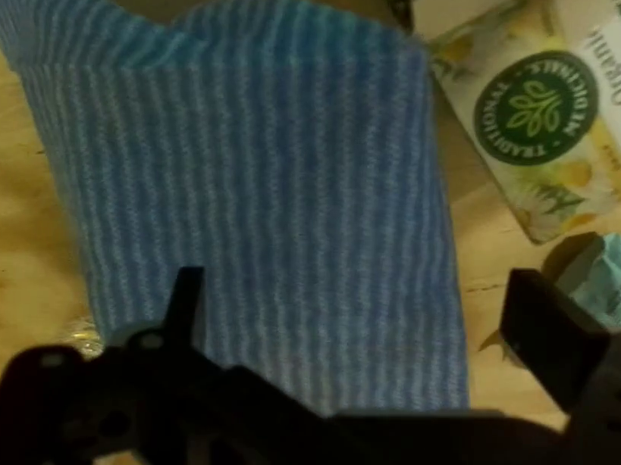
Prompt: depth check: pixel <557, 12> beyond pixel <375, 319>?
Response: no

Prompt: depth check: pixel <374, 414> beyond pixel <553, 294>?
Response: no

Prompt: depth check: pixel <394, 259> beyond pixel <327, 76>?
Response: yes

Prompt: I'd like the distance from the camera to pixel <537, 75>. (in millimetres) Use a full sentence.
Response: The image puts pixel <537, 75> at a depth of 151 mm.

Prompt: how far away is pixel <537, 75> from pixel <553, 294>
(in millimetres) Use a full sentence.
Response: Between pixel <553, 294> and pixel <537, 75>, the distance is 56 mm.

